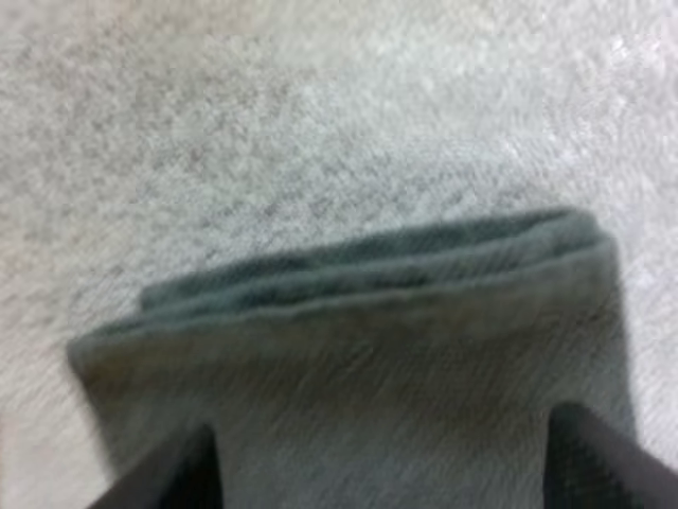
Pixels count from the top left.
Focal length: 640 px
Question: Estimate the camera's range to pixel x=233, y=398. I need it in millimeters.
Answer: 126 millimeters.

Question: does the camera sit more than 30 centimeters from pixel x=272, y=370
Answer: No.

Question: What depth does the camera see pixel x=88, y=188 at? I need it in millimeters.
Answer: 173 millimeters.

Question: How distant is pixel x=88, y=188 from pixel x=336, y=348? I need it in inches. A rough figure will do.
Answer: 4 inches.

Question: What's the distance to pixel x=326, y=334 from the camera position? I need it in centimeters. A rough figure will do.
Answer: 12 centimeters.

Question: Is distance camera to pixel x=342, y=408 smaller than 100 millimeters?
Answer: No.

